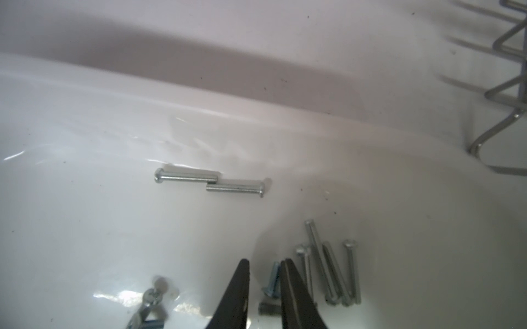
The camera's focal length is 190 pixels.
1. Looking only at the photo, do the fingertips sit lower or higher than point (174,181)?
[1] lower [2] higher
[1]
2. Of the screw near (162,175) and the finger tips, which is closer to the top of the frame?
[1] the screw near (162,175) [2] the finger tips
[1]
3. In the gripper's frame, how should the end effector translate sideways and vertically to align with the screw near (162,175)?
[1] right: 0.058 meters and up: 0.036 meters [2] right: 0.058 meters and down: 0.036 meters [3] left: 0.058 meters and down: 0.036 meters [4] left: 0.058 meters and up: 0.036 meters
[4]
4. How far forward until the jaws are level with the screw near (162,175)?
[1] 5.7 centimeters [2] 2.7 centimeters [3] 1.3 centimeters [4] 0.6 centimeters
[2]
